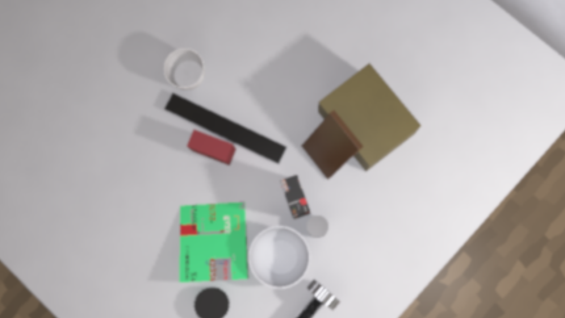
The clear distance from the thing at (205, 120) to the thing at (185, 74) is 10 mm.
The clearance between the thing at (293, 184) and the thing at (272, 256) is 14 mm.
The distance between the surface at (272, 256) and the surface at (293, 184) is 127 mm.
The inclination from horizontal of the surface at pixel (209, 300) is 0°.
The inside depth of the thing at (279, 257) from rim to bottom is 39 mm.
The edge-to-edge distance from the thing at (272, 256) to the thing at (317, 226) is 10 mm.
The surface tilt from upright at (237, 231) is 74°.
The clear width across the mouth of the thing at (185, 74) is 56 mm.
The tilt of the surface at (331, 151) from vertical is 30°.
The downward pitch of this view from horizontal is 82°.
